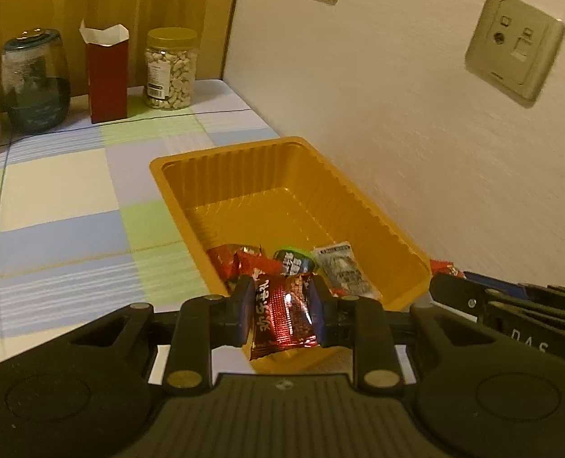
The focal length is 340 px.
Going by depth from the camera, is the orange tray at x=211, y=172 the nearer one relative to the nut jar at x=170, y=68? Answer in JSON.
Answer: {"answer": true}
Distance from camera to the dark red carton at x=106, y=76: does it exceed 20 cm? Answer in JSON.
Answer: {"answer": true}
In this photo, does the dark red snack packet at x=281, y=316 lie less than 30 cm from the point the shot was taken from? Answer in JSON.
Answer: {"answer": true}
From where the camera sits, does point x=131, y=139 lie nearer than point x=338, y=1? Answer in JSON.
Answer: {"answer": false}
Measure how far the nut jar at x=170, y=68 and the dark red carton at x=106, y=76 are from each other. Give it in cm. Answer in JSON.
Answer: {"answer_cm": 11.4}
Depth reading at point x=297, y=188? Give it in cm. Answer in JSON.
Answer: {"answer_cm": 45.5}
